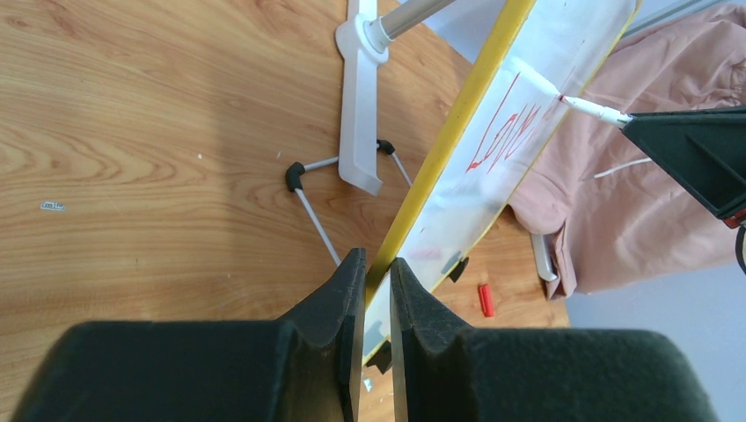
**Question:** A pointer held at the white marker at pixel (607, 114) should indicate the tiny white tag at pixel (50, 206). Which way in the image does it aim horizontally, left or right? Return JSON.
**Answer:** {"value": "left"}

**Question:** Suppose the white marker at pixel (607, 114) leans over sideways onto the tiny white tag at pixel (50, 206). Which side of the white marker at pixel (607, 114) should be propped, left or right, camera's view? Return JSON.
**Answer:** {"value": "left"}

